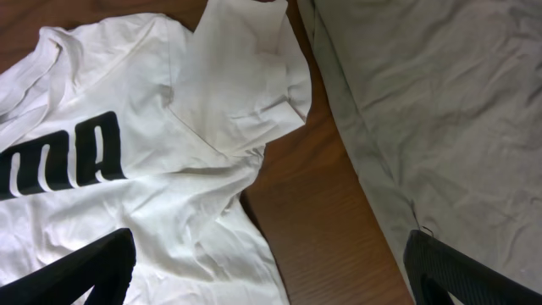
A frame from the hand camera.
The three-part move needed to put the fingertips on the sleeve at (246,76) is 2.6 centimetres to the left, 2.2 centimetres up and 22.8 centimetres forward.
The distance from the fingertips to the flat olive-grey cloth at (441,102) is 28.1 centimetres.
